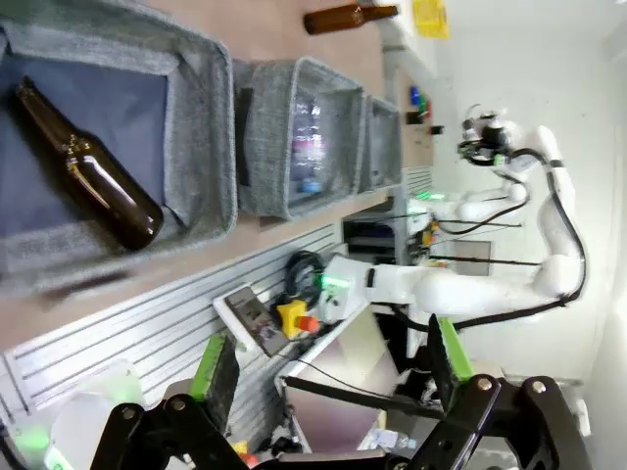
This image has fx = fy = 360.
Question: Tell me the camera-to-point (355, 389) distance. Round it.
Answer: It's about 104 centimeters away.

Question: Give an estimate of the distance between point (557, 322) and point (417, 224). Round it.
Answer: Close to 229 centimeters.

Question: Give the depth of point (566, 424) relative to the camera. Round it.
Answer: 7 centimeters or so.

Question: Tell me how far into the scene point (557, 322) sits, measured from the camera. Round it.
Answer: Roughly 295 centimeters from the viewpoint.

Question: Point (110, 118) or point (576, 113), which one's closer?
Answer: That would be point (110, 118).

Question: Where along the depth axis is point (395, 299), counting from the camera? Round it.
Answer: I'd say 97 centimeters.

